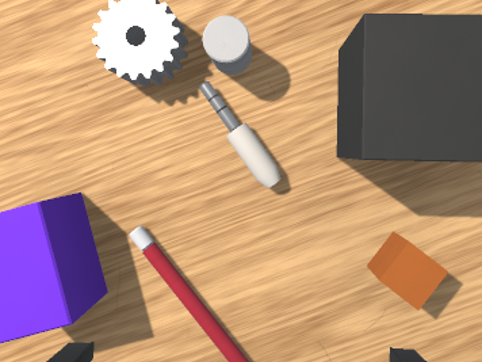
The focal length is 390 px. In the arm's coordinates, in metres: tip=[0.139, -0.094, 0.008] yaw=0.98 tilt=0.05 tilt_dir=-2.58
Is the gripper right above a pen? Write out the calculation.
Pen: pixel (201, 312)
Going straight down, the gripper lands at: (253, 269)
Error right in the image ≈ -0.026 m
Error up in the image ≈ -0.021 m
Image right, in the arm's axes = (cos(yaw), sin(yaw)) = (cos(0.98), sin(0.98)) = (0.557, 0.830)
Image up, in the arm's axes = (-sin(yaw), cos(yaw)) = (-0.830, 0.557)
Move = error right * image right + error up * image up = -0.026 * (0.557, 0.830) + (-0.021) * (-0.830, 0.557) = (0.003, -0.033) m
New position = tip + move = (0.139, -0.094) + (0.003, -0.033) = (0.142, -0.127) m
Distance to move = sqrt(0.003^2 + (-0.033)^2) = 0.033 m
Lined up (within 0.02 m)? 0.033 >= 0.02, so no
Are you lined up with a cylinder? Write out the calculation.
Cylinder: pixel (228, 44)
Going straight down, the gripper lands at: (253, 269)
Error right in the image ≈ -0.014 m
Error up in the image ≈ 0.115 m
Image right, in the arm's axes = (cos(yaw), sin(yaw)) = (cos(0.98), sin(0.98)) = (0.557, 0.830)
Image up, in the arm's axes = (-sin(yaw), cos(yaw)) = (-0.830, 0.557)
Move = error right * image right + error up * image up = -0.014 * (0.557, 0.830) + 0.115 * (-0.830, 0.557) = (-0.103, 0.052) m
New position = tip + move = (0.139, -0.094) + (-0.103, 0.052) = (0.036, -0.042) m
Distance to move = sqrt((-0.103)^2 + 0.052^2) = 0.115 m
Lined up (within 0.02 m)? 0.115 >= 0.02, so no
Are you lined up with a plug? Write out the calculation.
Plug: pixel (244, 141)
Going straight down, the gripper lands at: (253, 269)
Error right in the image ≈ -0.006 m
Error up in the image ≈ 0.070 m
Image right, in the arm's axes = (cos(yaw), sin(yaw)) = (cos(0.98), sin(0.98)) = (0.557, 0.830)
Image up, in the arm's axes = (-sin(yaw), cos(yaw)) = (-0.830, 0.557)
Move = error right * image right + error up * image up = -0.006 * (0.557, 0.830) + 0.070 * (-0.830, 0.557) = (-0.061, 0.034) m
New position = tip + move = (0.139, -0.094) + (-0.061, 0.034) = (0.078, -0.060) m
Distance to move = sqrt((-0.061)^2 + 0.034^2) = 0.070 m
Lined up (within 0.02 m)? 0.070 >= 0.02, so no
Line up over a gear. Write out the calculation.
Gear: pixel (130, 31)
Going straight down, the gripper lands at: (253, 269)
Error right in the image ≈ -0.064 m
Error up in the image ≈ 0.123 m
Image right, in the arm's axes = (cos(yaw), sin(yaw)) = (cos(0.98), sin(0.98)) = (0.557, 0.830)
Image up, in the arm's axes = (-sin(yaw), cos(yaw)) = (-0.830, 0.557)
Move = error right * image right + error up * image up = -0.064 * (0.557, 0.830) + 0.123 * (-0.830, 0.557) = (-0.138, 0.015) m
New position = tip + move = (0.139, -0.094) + (-0.138, 0.015) = (0.001, -0.079) m
Distance to move = sqrt((-0.138)^2 + 0.015^2) = 0.139 m
Already lined up (within 0.02 m)? 0.139 >= 0.02, so no
